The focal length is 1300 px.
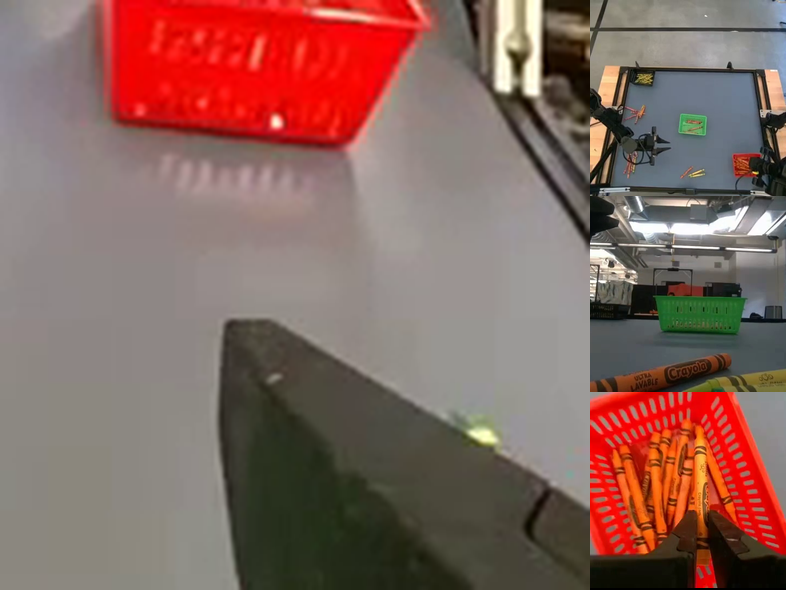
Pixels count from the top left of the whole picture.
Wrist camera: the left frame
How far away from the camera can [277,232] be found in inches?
16.97

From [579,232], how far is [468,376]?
0.11 m

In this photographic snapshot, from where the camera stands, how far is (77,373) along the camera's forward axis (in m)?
0.34

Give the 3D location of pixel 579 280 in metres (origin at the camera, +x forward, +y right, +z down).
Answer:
(0.454, 0.086, -0.006)

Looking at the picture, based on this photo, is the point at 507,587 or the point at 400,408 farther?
the point at 400,408

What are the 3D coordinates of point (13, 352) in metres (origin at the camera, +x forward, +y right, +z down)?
(0.343, -0.075, 0.016)

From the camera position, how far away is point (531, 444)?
14.65 inches

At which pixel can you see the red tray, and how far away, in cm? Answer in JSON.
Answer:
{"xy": [261, 26], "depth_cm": 44.6}

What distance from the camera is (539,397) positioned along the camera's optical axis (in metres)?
0.39

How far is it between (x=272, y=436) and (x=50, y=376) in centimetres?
25.6

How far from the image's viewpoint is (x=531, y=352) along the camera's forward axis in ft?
1.35

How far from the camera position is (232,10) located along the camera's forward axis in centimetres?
44.1

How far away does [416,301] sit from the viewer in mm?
417

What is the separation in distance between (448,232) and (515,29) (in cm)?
15.9

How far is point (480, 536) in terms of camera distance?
74 mm

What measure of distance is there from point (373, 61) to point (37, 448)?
206mm

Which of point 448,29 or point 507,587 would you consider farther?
point 448,29

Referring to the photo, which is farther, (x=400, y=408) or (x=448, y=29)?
(x=448, y=29)
